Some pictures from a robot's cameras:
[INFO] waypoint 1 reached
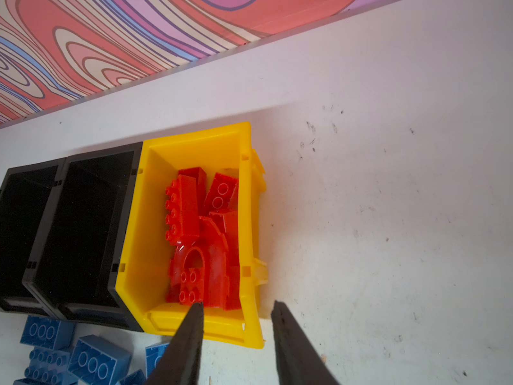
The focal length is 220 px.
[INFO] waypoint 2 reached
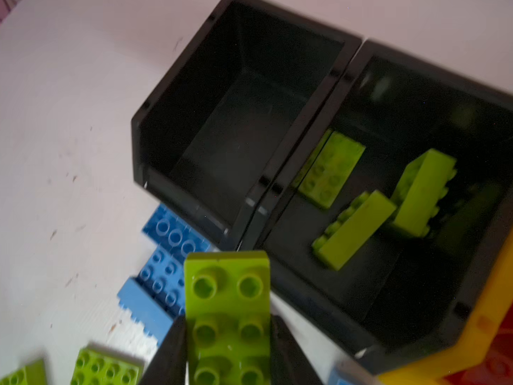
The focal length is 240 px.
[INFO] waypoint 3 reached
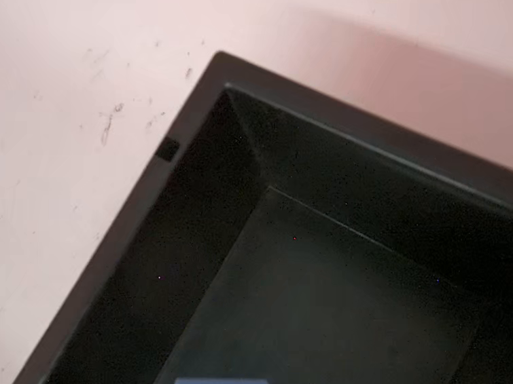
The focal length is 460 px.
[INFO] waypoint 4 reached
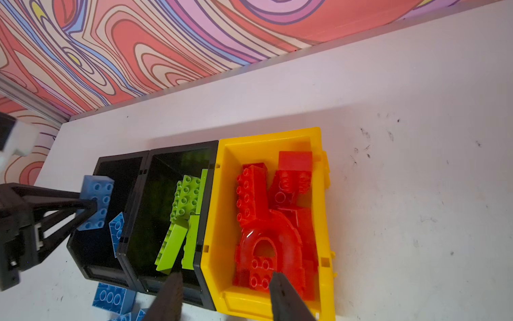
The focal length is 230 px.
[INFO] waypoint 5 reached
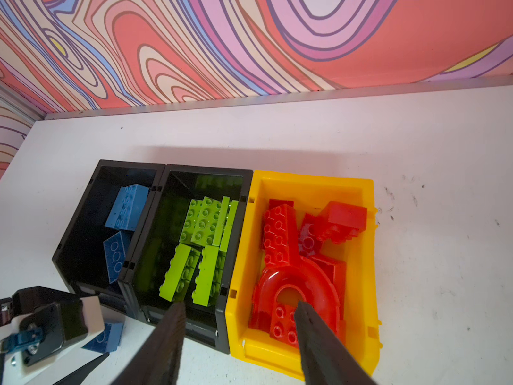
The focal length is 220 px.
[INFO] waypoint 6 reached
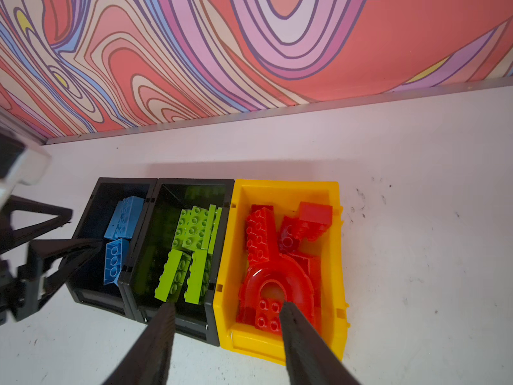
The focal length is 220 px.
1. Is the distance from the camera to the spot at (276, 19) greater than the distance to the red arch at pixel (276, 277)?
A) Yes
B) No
A) Yes
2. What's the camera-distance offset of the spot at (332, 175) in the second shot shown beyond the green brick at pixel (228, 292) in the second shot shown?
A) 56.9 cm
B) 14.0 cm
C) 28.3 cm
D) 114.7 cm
B) 14.0 cm
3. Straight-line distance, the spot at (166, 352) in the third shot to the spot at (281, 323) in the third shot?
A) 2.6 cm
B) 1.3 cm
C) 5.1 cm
C) 5.1 cm
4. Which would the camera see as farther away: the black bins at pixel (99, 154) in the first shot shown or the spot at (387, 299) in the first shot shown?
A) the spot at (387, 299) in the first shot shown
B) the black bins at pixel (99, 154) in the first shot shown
B) the black bins at pixel (99, 154) in the first shot shown
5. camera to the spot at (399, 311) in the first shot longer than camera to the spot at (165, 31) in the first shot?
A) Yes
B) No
B) No
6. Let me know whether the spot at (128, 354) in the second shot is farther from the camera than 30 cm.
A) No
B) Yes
A) No
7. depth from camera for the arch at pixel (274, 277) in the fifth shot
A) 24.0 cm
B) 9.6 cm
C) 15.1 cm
A) 24.0 cm
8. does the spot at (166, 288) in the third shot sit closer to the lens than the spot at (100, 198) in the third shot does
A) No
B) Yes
B) Yes
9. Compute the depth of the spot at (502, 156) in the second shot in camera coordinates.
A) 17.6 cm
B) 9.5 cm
A) 17.6 cm
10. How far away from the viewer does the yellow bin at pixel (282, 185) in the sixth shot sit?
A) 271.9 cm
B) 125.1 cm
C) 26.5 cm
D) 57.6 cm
C) 26.5 cm
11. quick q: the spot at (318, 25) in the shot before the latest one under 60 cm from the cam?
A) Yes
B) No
A) Yes
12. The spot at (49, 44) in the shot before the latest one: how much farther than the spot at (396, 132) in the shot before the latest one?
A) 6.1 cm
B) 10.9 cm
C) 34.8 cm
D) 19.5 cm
A) 6.1 cm
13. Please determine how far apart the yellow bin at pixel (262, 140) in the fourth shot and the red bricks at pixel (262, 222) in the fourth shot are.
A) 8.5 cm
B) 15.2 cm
A) 8.5 cm
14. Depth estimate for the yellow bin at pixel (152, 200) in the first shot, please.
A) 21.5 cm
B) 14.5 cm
A) 21.5 cm
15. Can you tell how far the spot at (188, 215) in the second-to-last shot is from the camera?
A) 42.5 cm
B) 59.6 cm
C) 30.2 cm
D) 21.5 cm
C) 30.2 cm
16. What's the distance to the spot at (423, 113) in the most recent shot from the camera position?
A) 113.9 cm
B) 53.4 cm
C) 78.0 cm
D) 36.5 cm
D) 36.5 cm
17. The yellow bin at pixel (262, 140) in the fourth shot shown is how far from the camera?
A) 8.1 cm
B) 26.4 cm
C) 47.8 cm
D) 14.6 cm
B) 26.4 cm
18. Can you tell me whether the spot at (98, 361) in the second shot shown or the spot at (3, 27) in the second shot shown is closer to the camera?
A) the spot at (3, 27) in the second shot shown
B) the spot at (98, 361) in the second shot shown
B) the spot at (98, 361) in the second shot shown
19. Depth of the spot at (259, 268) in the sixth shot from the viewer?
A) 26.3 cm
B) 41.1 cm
A) 26.3 cm
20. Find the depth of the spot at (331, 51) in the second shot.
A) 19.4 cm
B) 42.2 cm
A) 19.4 cm
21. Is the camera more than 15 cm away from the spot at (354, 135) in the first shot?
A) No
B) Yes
B) Yes
